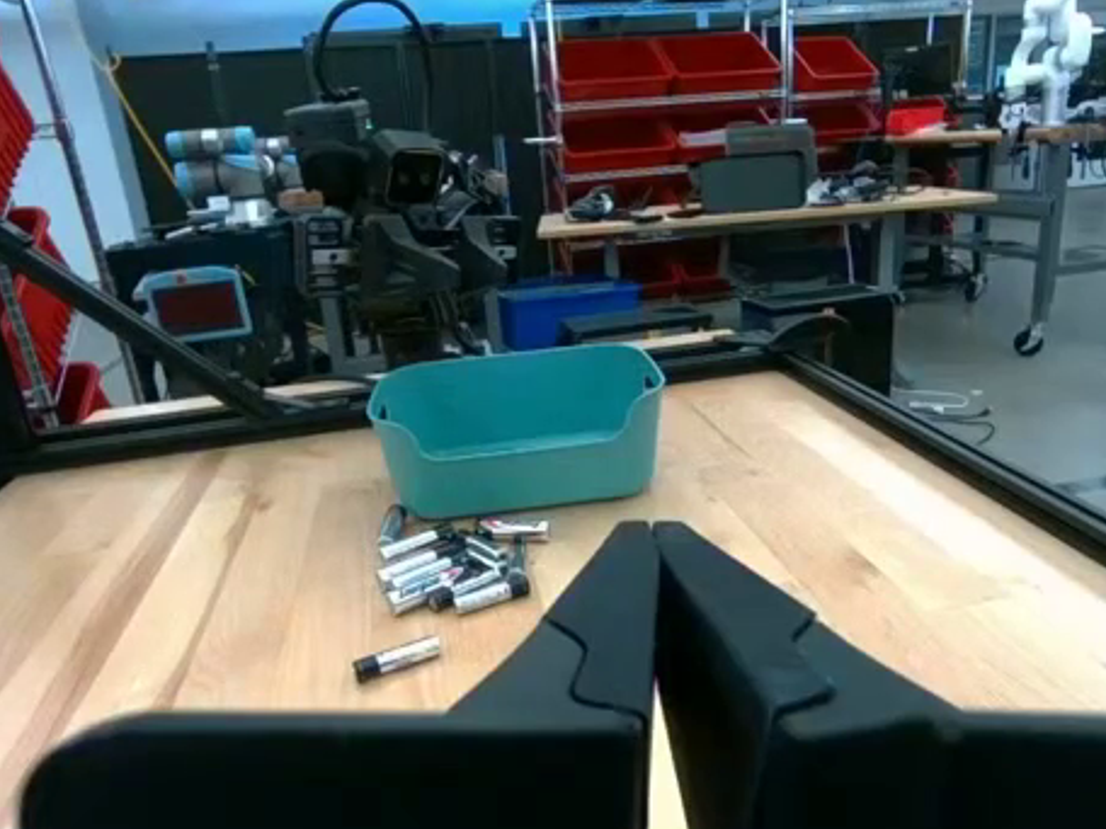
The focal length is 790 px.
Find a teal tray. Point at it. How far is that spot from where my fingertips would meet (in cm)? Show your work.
Where the fingertips would meet: at (657, 549), depth ≈ 10.9 cm
Teal tray: at (561, 447), depth ≈ 53.7 cm
Ahead = object depth - fingertip depth = 53.7 - 10.9 = 42.8 cm
Right of the fingertips ≈ -2.4 cm
Down from the fingertips ≈ 0.3 cm
Straight-line distance = √(ahead² + right² + down²) = √(42.8² + (-2.4)² + 0.3²) = 42.9 cm
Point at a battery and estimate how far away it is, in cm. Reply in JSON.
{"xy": [420, 650], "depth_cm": 39.2}
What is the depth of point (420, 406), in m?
0.644
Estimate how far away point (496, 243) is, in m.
0.637
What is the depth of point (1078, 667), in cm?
35.3
